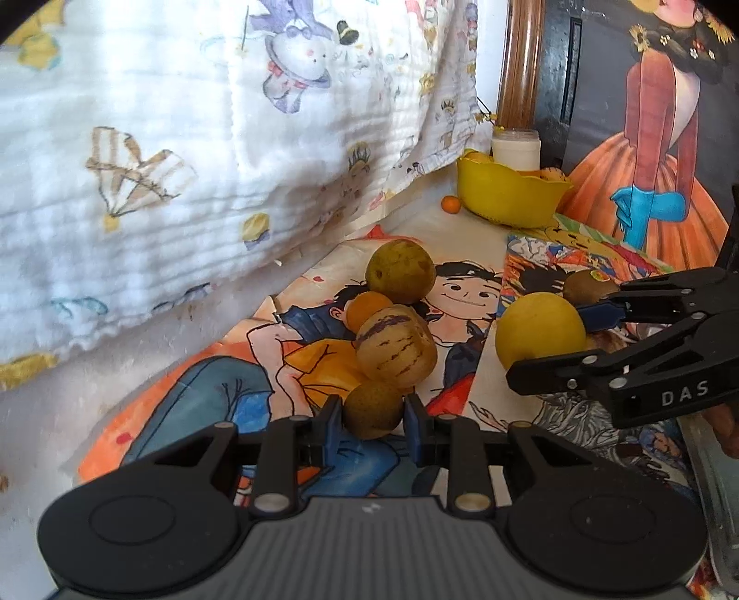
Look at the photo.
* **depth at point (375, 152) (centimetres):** 20
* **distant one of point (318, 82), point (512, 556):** point (318, 82)
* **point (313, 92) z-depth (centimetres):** 13
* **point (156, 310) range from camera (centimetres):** 12
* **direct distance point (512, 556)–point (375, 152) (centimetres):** 22
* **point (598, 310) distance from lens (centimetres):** 19
